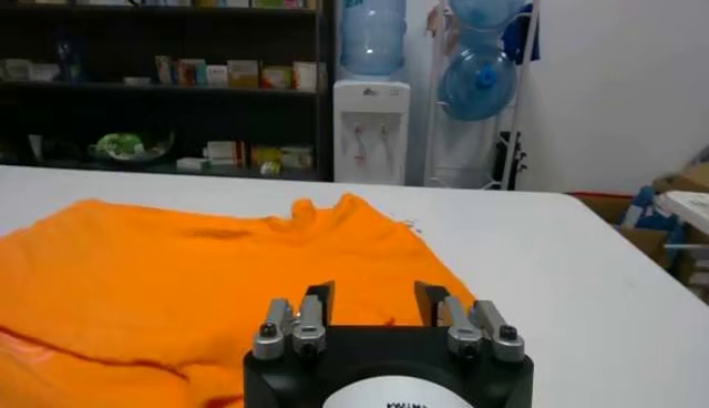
<question>Report the depth value at pixel [373, 100].</question>
<answer>about 4.6 ft</answer>
<question>Report the depth value at pixel [555, 30].</question>
<answer>about 5.2 ft</answer>
<question>Report the depth value at pixel [156, 111].</question>
<answer>about 6.0 ft</answer>
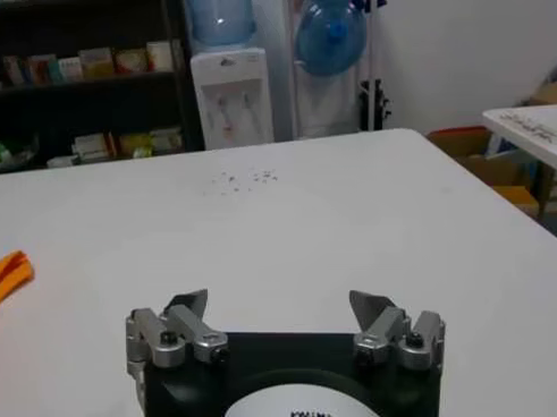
<question>Report the depth value at pixel [263, 70].</question>
<answer>about 4.8 ft</answer>
<question>Report the depth value at pixel [148, 195].</question>
<answer>about 1.8 ft</answer>
<question>Report the depth value at pixel [67, 134].</question>
<answer>about 6.1 ft</answer>
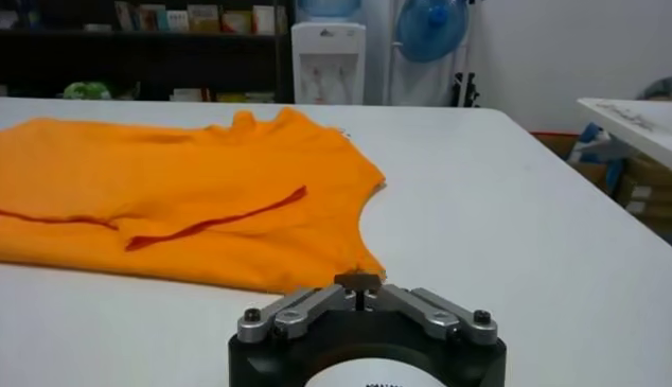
<question>Report the depth value at pixel [56, 353].</question>
<answer>about 0.6 ft</answer>
<question>Report the depth value at pixel [174, 260].</question>
<answer>about 0.8 ft</answer>
<question>Report the depth value at pixel [292, 225].</question>
<answer>about 1.0 ft</answer>
